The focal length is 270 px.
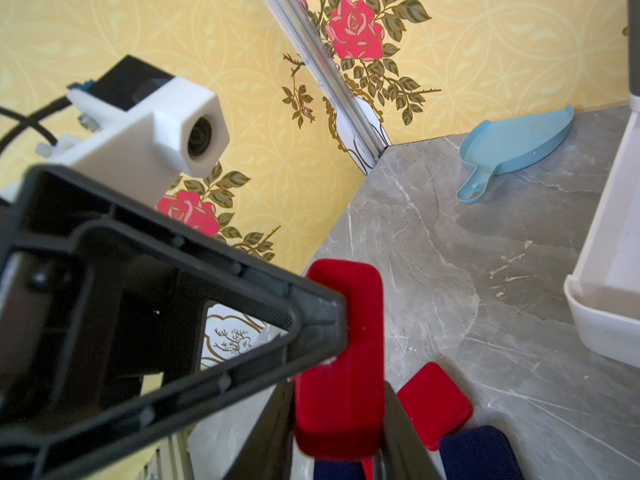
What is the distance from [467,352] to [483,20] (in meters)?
0.431

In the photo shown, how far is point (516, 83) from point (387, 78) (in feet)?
0.761

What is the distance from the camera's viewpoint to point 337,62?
59.2 centimetres

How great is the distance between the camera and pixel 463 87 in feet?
1.554

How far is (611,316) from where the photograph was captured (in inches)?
5.27

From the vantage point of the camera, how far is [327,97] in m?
0.634

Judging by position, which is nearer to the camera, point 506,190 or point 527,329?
point 527,329

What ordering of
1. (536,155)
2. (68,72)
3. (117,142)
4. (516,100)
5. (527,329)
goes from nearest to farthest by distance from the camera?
(117,142) < (527,329) < (536,155) < (68,72) < (516,100)

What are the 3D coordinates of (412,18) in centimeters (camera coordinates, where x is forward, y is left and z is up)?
(43.9, -15.2, 33.8)

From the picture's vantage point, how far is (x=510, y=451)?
0.204 metres

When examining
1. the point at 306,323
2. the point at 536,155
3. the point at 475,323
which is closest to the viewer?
the point at 306,323

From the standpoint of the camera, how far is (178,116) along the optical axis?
0.118 m

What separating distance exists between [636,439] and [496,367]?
93 millimetres

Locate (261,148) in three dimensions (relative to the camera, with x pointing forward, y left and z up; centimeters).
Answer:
(56.2, 11.8, 17.5)

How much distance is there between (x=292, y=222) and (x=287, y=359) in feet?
1.831

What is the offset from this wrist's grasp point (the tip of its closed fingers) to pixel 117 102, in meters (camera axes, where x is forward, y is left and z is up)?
(0.022, 0.089, 0.105)

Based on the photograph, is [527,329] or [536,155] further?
[536,155]

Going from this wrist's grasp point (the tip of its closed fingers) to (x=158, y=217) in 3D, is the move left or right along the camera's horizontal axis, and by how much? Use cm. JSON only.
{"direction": "left", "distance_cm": 4.5}

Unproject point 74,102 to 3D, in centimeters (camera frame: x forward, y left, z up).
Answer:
(11.8, 10.3, 5.4)

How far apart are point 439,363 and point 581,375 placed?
0.117 metres

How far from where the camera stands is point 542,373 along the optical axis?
0.233 metres

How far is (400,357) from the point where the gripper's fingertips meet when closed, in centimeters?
26.5

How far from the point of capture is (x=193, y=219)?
50.5 cm

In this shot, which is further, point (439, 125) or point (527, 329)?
point (439, 125)

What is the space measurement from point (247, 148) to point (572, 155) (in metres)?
0.518

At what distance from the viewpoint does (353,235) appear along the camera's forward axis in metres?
0.538

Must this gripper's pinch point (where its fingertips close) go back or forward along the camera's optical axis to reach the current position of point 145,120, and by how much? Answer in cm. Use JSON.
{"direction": "forward", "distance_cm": 2.0}
